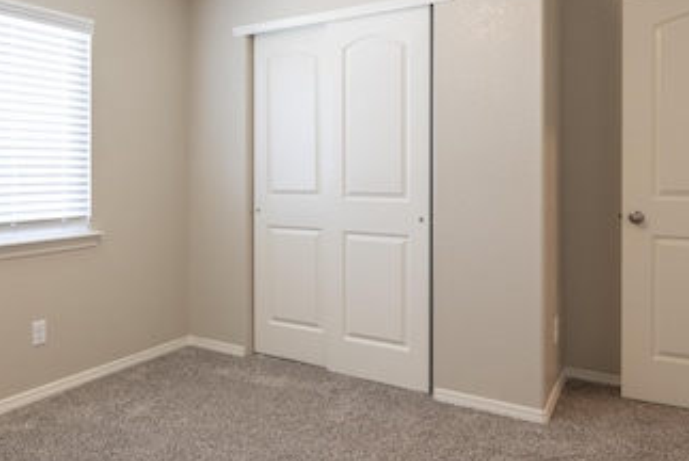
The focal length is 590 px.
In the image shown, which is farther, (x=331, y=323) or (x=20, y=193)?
(x=331, y=323)

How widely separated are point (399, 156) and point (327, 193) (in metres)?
0.50

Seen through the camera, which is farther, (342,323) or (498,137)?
(342,323)

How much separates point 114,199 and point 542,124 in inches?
92.9

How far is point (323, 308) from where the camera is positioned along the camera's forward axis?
359cm

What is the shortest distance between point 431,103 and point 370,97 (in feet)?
1.16

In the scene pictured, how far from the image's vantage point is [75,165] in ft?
10.3

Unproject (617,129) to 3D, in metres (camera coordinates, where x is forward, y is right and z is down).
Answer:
(3.41, 1.46, -0.57)

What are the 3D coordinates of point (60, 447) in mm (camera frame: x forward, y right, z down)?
(2475, -1220, 917)

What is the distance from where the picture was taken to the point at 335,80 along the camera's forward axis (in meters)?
3.36

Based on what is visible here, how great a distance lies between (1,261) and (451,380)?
233 centimetres

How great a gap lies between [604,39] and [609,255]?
119cm

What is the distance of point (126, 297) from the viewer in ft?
11.4

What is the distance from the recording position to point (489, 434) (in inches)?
111

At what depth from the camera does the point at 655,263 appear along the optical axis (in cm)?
324

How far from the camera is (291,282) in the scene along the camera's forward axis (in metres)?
3.68

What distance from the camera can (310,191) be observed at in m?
3.56

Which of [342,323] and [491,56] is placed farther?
[342,323]

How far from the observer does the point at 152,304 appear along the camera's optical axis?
3.69m

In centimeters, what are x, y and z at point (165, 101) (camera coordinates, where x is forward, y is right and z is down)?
(367, -118, -85)

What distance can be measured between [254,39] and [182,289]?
173cm
